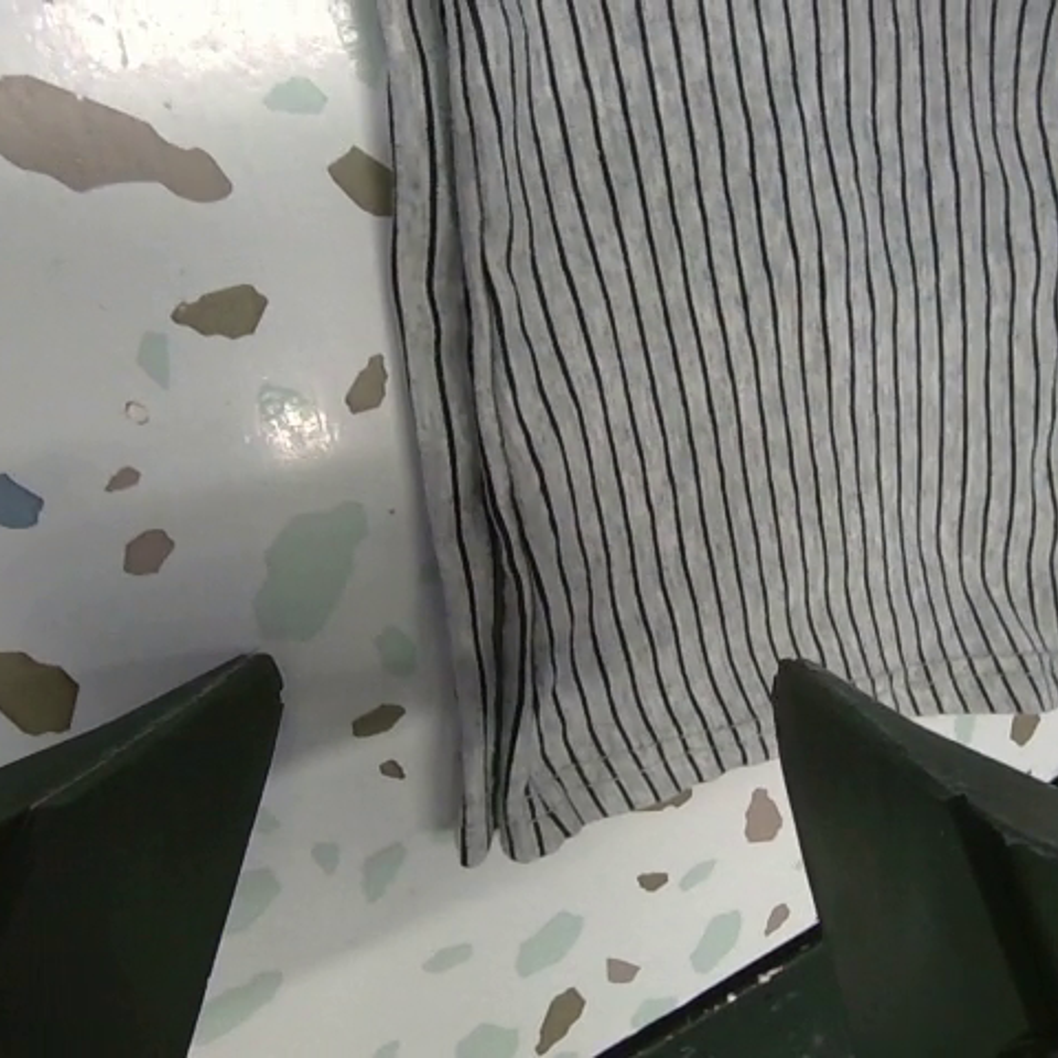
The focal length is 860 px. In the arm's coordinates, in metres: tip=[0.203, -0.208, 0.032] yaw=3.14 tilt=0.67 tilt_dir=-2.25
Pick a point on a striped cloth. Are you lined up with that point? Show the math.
Striped cloth: pixel (761, 274)
Spot straight below the gripper: (483, 633)
Error right in the image ≈ 0.063 m
Error up in the image ≈ 0.065 m
Image right, in the arm's axes = (cos(yaw), sin(yaw)) = (cos(3.14), sin(3.14)) = (-1.000, 0.002)
Image up, in the arm's axes = (-sin(yaw), cos(yaw)) = (-0.002, -1.000)
Move = error right × image right + error up × image up = 0.063 × (-1.000, 0.002) + 0.065 × (-0.002, -1.000) = (-0.063, -0.065) m
Goal = tip + move = (0.203, -0.208) + (-0.063, -0.065) = (0.140, -0.273) m
Distance to move = √((-0.063)² + (-0.065)²) = 0.091 m
Lined up (within 0.02 m)? 0.091 ≥ 0.02, so no
